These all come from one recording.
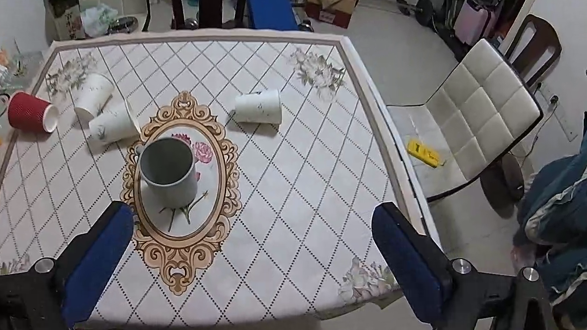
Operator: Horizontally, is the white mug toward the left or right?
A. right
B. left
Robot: B.
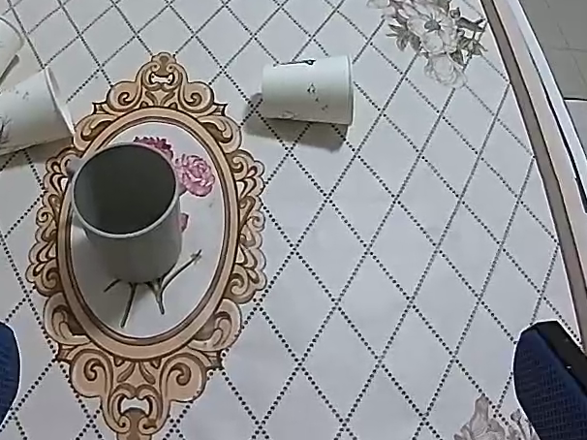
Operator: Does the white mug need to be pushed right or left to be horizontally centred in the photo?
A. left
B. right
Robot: B.
